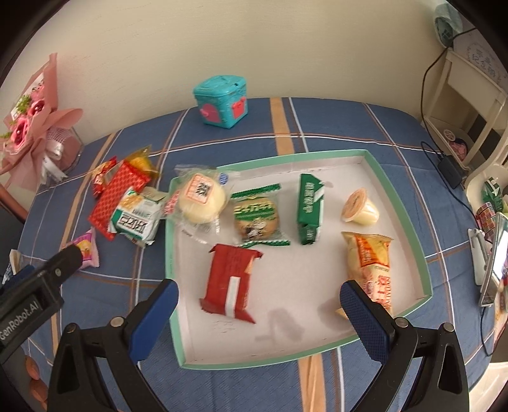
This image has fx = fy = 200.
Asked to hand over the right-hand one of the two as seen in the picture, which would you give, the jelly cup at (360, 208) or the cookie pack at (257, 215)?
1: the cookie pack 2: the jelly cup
2
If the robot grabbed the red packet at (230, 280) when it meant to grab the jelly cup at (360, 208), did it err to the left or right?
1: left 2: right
1
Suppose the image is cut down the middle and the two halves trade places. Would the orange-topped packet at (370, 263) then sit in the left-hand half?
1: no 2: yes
2
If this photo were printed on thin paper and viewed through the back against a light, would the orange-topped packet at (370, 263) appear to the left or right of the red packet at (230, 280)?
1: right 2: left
2
